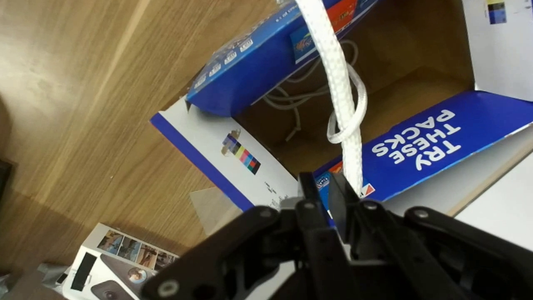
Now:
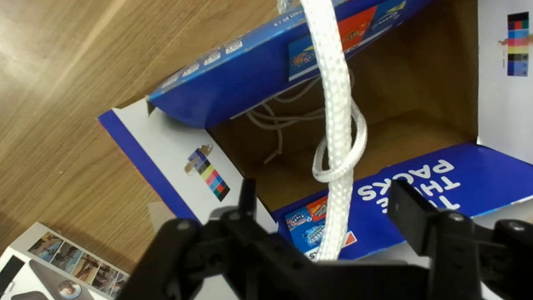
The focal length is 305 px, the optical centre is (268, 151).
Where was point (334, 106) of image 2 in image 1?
[335, 79]
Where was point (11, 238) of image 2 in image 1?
[80, 239]
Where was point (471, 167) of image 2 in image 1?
[470, 111]
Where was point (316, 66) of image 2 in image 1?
[315, 48]
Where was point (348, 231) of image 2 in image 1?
[365, 182]
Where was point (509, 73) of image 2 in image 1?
[491, 22]
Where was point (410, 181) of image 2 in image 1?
[417, 133]
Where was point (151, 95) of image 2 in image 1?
[187, 95]
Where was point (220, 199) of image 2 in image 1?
[254, 172]
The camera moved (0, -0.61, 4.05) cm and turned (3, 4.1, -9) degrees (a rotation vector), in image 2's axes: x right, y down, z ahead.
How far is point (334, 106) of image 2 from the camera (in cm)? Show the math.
Same point in image 1: (335, 79)
Lens distortion: small
With the camera's turn undone = (335, 79) rotated by (-3, -4.1, 9) degrees = (321, 106)
Disparity in x = 321 - 334 = -13 px
Pixels from centre = 321 - 268 = 53 px
Depth = (focal length * move right - pixels from centre * move ahead) / disparity = (305 * 0 - 53 * 4.05) / (-13) = (0 - 214.65) / (-13) = -214.65 / (-13) = 16.5 cm
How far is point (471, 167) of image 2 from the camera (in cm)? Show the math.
Same point in image 1: (470, 111)
Lens distortion: small
With the camera's turn undone = (470, 111) rotated by (-3, -4.1, 9) degrees = (442, 157)
Disparity in x = 442 - 471 = -29 px
Pixels from centre = 442 - 268 = 174 px
Depth = (focal length * move right - pixels from centre * move ahead) / disparity = (305 * 0 - 174 * 4.05) / (-29) = (0 - 704.7) / (-29) = -704.7 / (-29) = 24.3 cm
